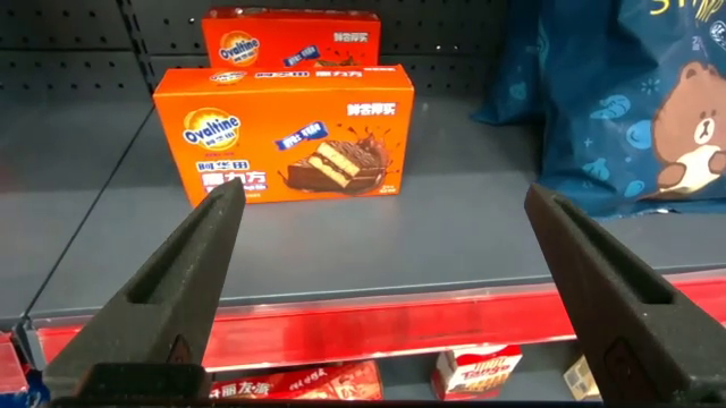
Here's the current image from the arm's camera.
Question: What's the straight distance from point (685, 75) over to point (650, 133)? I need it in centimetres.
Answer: roughly 4.4cm

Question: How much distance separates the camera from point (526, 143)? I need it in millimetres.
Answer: Approximately 432mm.

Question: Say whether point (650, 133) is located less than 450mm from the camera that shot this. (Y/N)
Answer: Y

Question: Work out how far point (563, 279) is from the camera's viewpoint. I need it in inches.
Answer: It's 4.1in away.

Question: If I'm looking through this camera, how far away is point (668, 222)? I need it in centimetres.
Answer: Approximately 32.9cm.

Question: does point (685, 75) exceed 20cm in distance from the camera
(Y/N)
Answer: Y

